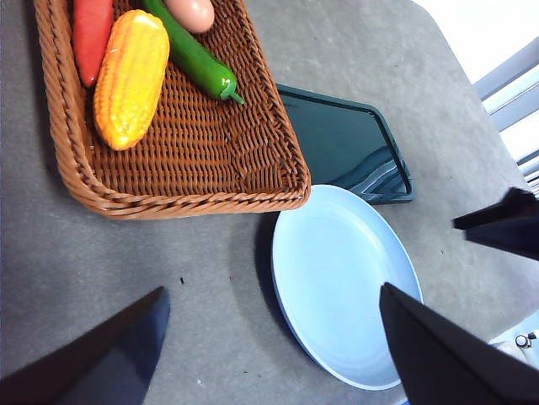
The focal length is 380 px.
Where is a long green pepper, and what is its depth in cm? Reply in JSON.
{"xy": [194, 56], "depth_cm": 36.7}
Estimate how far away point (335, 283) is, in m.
0.393
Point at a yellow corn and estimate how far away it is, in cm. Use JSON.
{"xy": [130, 78], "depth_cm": 28.5}
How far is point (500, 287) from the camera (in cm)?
60.5
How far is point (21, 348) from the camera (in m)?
0.223
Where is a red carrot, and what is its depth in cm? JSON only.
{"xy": [92, 34], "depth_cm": 30.3}
